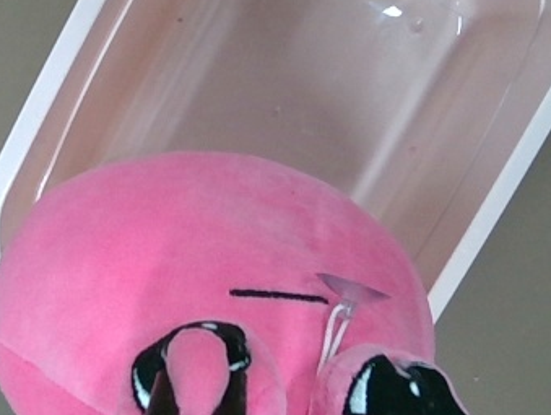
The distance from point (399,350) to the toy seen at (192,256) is 7.1 centimetres.
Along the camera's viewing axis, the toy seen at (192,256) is 20.7 centimetres out.
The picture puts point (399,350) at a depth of 18.2 centimetres.
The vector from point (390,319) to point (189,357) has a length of 7.2 centimetres.
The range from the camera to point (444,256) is 33.0 centimetres.
